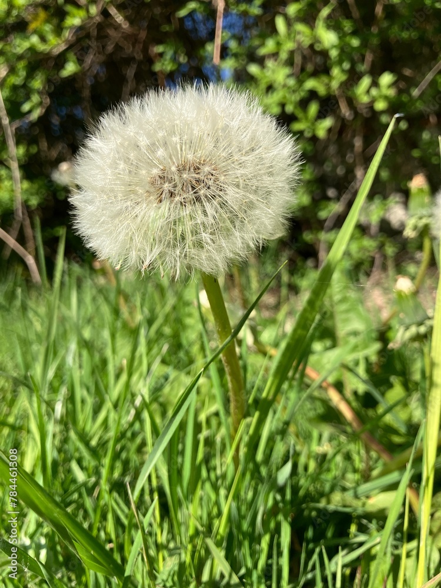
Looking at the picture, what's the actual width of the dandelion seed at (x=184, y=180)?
0.049 m

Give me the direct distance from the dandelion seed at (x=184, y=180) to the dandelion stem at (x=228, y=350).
0.038 m

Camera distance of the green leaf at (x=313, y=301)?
0.138 m

